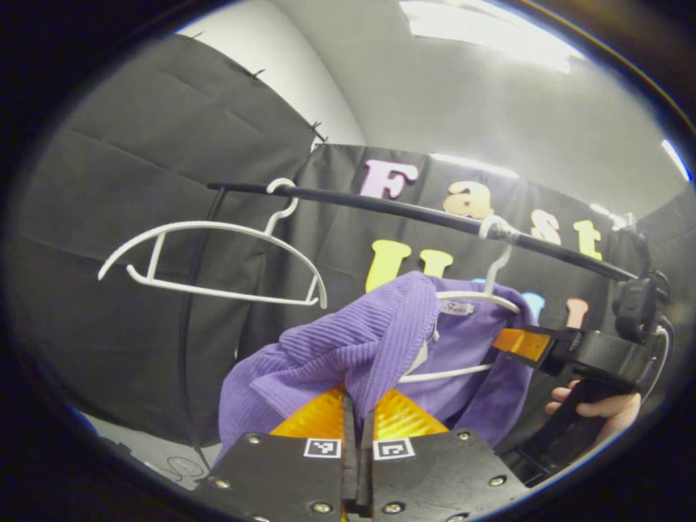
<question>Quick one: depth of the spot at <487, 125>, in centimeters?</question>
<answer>145.6 centimeters</answer>
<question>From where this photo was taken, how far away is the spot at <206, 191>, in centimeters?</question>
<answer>74.2 centimeters</answer>
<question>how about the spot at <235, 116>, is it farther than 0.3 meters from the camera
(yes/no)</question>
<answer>yes</answer>
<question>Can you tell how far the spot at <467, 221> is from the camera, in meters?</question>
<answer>0.218 meters</answer>
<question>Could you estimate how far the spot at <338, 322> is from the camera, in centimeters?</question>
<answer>14.1 centimeters</answer>
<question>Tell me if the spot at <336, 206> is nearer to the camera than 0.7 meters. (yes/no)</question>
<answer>no</answer>
